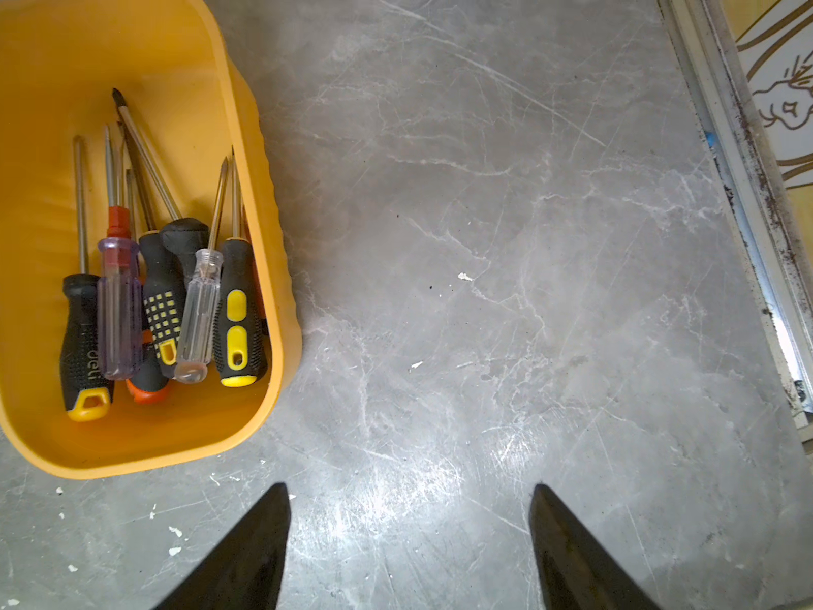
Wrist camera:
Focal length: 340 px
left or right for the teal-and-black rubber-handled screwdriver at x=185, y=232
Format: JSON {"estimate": "left"}
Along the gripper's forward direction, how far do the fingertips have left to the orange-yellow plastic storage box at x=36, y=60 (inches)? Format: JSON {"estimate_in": 7.2}
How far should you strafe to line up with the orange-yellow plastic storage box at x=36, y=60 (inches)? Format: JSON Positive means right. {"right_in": -8.7}
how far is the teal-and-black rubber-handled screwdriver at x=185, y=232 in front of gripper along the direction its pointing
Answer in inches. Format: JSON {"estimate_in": 6.1}
